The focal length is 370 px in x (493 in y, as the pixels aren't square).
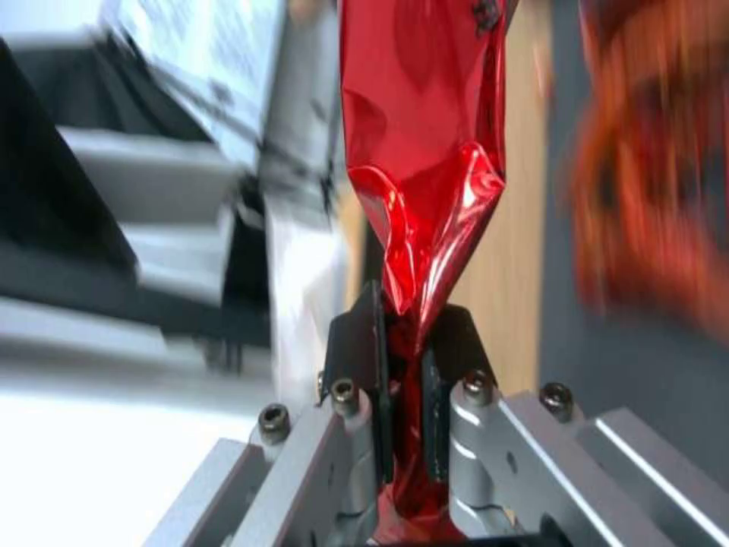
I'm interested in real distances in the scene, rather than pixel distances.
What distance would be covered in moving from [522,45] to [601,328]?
21.6cm

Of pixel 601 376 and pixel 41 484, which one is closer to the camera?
pixel 601 376

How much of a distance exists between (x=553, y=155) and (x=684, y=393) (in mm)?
155

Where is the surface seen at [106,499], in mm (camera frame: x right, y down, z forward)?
(-228, 148, 325)

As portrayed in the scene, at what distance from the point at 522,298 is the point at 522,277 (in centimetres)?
1.3

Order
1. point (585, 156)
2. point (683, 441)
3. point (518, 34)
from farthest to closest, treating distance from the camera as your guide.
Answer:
point (518, 34)
point (585, 156)
point (683, 441)

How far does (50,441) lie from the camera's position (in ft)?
1.022

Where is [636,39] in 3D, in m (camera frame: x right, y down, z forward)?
(0.162, -0.106, 0.216)

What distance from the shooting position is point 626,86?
0.220 metres

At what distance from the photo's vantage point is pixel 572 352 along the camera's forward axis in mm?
240

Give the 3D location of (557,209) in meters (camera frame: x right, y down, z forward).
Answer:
(0.144, -0.038, 0.273)

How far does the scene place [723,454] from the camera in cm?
16.5

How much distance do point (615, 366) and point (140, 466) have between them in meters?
0.387

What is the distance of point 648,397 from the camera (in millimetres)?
194

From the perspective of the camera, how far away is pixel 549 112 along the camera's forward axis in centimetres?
29.7

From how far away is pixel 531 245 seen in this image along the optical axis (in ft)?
0.953

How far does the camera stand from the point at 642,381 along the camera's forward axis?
0.197 m

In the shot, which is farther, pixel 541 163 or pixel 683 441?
pixel 541 163

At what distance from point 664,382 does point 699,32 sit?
0.135m

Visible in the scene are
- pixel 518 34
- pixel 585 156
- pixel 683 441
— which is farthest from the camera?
pixel 518 34

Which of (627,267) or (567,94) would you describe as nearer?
(627,267)

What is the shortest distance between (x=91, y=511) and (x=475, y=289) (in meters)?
0.372

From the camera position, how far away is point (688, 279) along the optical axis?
0.166 m
